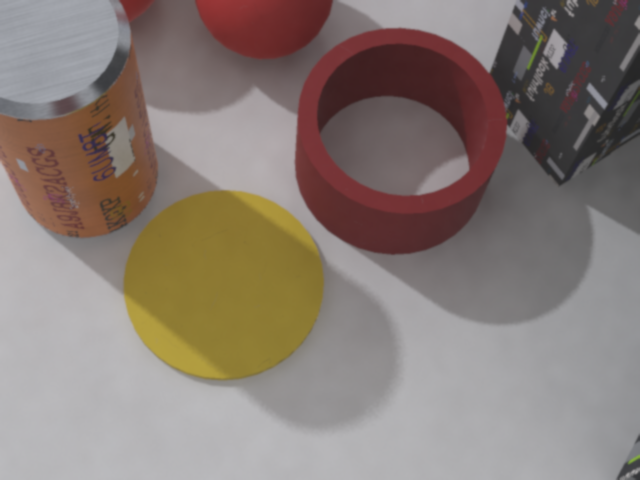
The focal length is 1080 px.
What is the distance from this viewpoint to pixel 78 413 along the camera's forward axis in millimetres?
468

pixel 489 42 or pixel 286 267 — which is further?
pixel 489 42

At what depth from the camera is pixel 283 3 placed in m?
0.490

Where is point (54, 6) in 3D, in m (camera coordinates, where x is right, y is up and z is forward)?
(-0.099, 0.087, 0.403)

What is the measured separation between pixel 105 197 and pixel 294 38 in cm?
11.8

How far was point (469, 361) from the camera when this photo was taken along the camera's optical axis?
48.6 centimetres

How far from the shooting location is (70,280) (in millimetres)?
491

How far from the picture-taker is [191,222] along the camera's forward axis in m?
0.500

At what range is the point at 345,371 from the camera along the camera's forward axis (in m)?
0.481

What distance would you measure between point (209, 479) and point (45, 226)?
0.137 meters

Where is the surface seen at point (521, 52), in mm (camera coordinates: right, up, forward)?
(90, 84, 483)

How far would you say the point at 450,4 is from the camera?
55.8 centimetres

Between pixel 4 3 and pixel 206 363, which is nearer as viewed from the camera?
pixel 4 3

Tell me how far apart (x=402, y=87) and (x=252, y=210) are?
0.097 meters

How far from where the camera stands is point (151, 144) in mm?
478

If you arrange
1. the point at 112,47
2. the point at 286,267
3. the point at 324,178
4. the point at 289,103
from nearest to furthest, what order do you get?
the point at 112,47 < the point at 324,178 < the point at 286,267 < the point at 289,103

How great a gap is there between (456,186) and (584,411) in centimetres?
11.6
